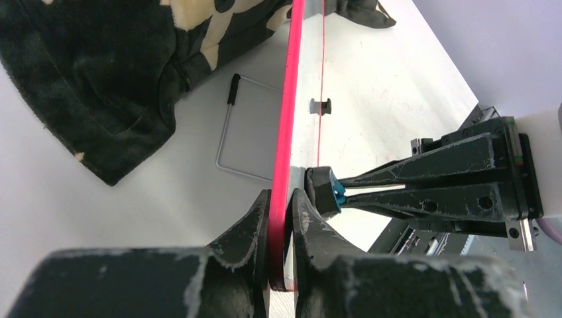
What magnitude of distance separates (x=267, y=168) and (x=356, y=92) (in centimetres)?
27.4

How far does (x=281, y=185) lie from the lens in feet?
0.359

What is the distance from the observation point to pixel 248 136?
1.345 ft

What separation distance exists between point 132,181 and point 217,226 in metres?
0.108

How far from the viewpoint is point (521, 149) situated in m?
0.164

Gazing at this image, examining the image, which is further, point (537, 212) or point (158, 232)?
point (158, 232)

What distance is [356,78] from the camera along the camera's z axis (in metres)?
0.584

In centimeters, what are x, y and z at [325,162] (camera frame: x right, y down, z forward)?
(6.4, 0.4, 46.8)

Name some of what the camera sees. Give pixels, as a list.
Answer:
- wire stand (232,132)

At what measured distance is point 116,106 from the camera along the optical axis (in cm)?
31.4

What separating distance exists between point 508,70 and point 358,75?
55.9cm

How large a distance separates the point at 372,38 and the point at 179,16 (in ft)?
1.688

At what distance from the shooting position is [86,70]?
0.290 metres

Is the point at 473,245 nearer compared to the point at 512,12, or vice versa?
the point at 473,245

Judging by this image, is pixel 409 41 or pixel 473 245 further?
pixel 409 41

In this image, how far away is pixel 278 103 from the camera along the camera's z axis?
456mm

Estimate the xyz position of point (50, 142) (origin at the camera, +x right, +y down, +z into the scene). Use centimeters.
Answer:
(-24.0, -1.8, 28.9)

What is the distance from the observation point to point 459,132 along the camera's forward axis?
196 mm
